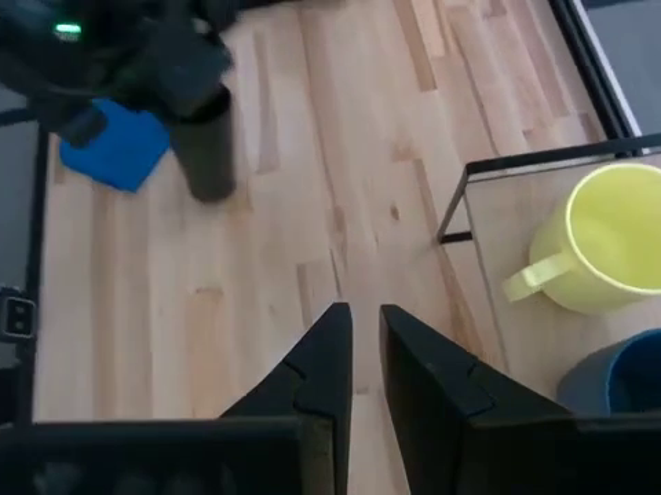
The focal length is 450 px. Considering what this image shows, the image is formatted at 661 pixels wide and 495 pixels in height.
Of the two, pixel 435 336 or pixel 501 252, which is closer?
pixel 435 336

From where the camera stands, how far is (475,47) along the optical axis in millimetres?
613

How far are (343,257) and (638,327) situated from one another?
297 mm

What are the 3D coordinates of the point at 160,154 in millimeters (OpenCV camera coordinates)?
(-225, -123, 595)

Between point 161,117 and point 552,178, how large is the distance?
0.352 meters

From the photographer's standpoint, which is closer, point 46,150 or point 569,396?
point 569,396

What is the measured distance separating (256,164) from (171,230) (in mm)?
137

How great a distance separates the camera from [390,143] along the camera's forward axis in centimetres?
57.7

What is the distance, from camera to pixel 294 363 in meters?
0.074

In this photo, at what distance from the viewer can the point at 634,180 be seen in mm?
293

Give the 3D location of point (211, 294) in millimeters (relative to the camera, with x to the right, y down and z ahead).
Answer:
(-141, 56, 532)

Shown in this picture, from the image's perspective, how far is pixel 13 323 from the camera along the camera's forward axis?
49.9 cm

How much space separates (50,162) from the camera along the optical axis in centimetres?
61.5

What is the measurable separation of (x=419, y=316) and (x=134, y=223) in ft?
1.219

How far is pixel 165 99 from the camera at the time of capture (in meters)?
0.342

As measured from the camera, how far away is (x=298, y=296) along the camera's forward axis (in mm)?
522

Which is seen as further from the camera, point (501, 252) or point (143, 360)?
point (143, 360)

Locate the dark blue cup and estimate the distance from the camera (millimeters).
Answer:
(658, 378), 284 millimeters
